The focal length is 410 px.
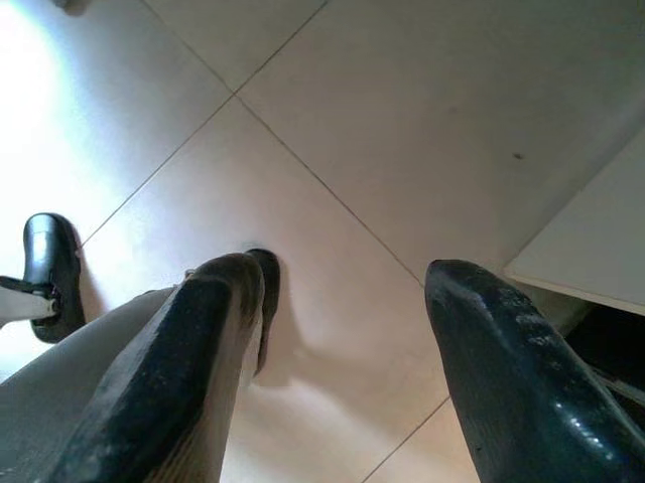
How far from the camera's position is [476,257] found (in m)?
0.63

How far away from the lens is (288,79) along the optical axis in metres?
0.60

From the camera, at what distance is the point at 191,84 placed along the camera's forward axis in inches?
23.61

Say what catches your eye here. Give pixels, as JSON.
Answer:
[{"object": "tile floor", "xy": [402, 130]}]

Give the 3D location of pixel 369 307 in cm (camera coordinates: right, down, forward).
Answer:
(7.2, 11.0, 63.0)

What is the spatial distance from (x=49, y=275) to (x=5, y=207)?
130 millimetres

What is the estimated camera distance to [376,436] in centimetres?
64.5

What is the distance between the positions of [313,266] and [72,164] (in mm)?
391

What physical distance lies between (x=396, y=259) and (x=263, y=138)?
272 millimetres

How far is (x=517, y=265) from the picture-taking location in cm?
60.8

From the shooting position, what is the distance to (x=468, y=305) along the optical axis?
74 millimetres

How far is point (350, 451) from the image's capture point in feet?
2.12

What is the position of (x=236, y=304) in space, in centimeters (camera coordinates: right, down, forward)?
(-1.6, 1.3, 7.5)

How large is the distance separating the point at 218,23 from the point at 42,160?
330 mm

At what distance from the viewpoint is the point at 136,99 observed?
0.60 m
